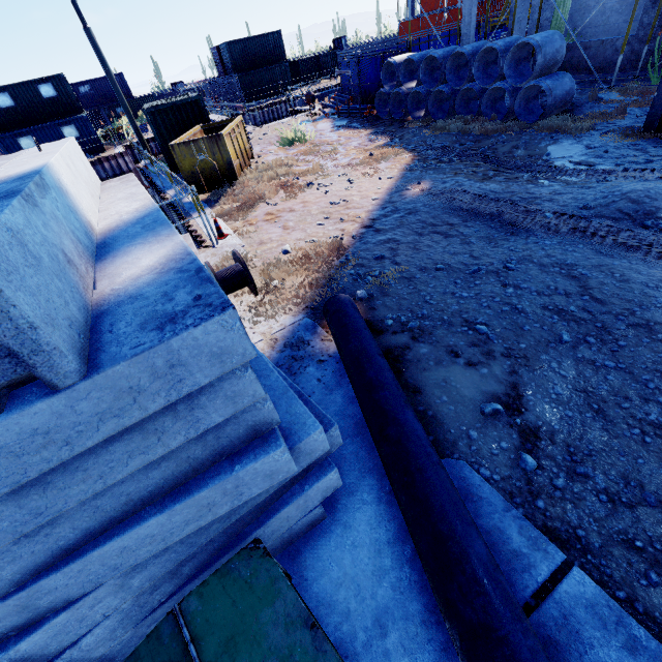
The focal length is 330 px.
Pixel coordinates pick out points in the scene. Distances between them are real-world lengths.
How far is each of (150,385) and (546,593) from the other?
2983 mm

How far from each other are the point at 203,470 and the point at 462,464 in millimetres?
2360

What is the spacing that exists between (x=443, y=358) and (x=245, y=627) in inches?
125

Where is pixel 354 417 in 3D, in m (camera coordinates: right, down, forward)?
(0.26, 0.97, 3.70)

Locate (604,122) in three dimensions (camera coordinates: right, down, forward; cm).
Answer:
(779, -594, 943)

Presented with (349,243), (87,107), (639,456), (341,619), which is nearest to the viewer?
(341,619)

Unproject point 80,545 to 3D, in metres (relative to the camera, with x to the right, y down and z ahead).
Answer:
(-1.25, 1.07, 1.65)

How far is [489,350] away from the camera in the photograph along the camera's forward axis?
3.99 meters

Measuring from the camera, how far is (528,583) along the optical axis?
2.38 m

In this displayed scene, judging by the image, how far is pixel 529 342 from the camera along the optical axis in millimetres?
3969

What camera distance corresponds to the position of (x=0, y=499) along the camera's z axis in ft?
4.30

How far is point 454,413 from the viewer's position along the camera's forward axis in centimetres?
347

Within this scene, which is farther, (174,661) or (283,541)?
(283,541)

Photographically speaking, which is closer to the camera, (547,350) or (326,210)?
(547,350)

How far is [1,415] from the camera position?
3.78 feet

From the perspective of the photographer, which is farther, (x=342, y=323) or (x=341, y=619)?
(x=342, y=323)

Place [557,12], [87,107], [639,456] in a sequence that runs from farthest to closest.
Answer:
[87,107], [557,12], [639,456]

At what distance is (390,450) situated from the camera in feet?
9.46

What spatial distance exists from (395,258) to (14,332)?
5.71 m

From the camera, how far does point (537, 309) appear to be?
4.34m

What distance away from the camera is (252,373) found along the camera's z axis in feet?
5.46

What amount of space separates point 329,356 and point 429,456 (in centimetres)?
206

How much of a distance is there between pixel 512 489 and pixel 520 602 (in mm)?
806
